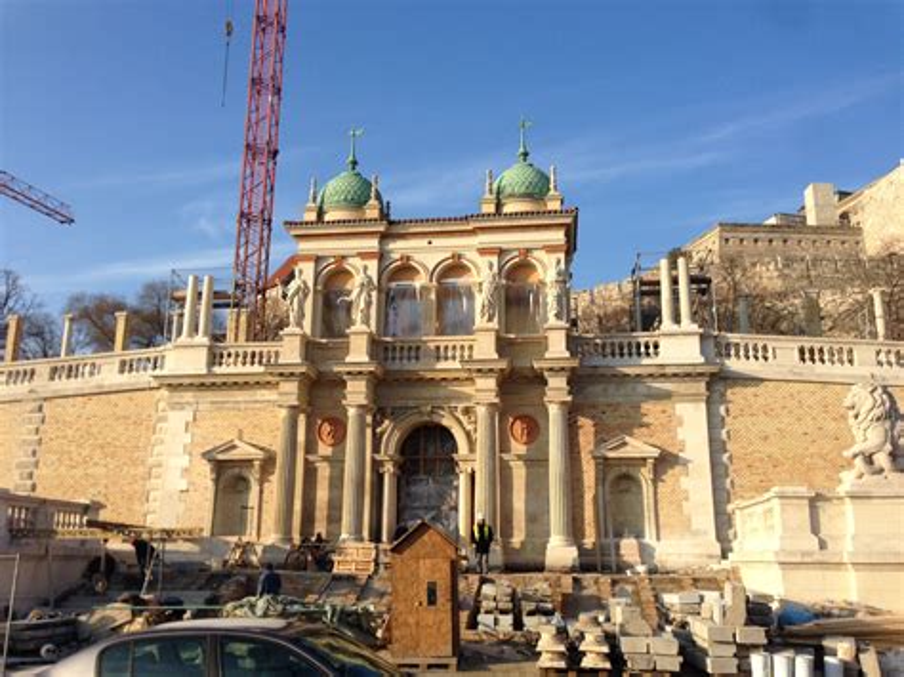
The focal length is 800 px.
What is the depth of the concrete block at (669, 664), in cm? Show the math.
Edge pixels: (653, 660), (682, 660)
Actual size ≈ 38.0 cm
Apparent size = 682 - 653 = 29 px
Distance = focal length * actual size / apparent size = 800 * 38.0 / 29 = 1048.3 cm
